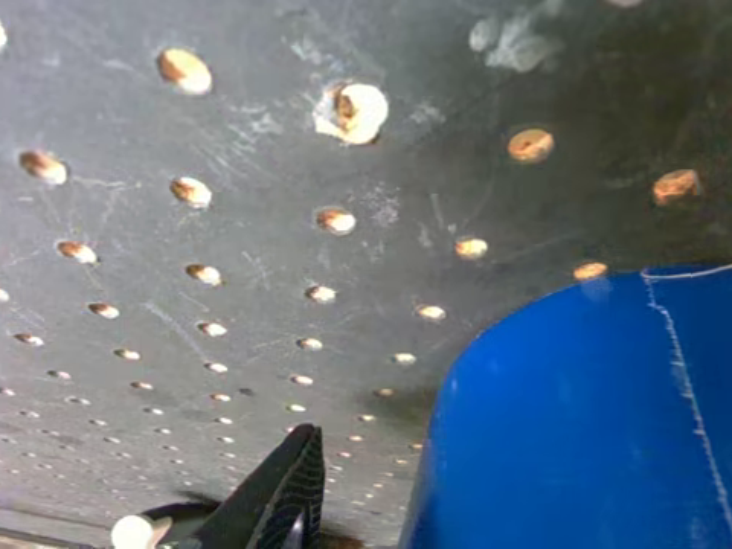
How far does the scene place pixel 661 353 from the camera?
0.202ft

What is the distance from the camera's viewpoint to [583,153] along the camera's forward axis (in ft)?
0.191

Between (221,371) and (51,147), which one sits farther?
(221,371)

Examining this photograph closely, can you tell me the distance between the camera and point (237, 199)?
0.247ft

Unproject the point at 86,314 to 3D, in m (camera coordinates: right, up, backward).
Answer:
(-0.060, -0.009, -0.111)

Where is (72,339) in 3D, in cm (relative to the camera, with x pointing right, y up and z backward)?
(-6.9, -1.5, -12.2)

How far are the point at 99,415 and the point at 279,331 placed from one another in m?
0.098

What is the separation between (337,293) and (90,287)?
0.049 meters

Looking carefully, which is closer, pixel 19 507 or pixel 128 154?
pixel 128 154

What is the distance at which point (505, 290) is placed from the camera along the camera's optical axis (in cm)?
8.4

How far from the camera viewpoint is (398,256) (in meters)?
0.082

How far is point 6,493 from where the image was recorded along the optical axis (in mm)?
310

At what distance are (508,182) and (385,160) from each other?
0.016m

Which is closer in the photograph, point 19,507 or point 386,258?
point 386,258

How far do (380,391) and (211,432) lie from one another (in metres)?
0.079

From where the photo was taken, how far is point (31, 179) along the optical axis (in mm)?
76

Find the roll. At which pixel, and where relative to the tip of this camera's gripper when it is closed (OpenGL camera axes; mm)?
(673, 412), offset (29, 15, 43)

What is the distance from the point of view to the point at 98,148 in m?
0.070
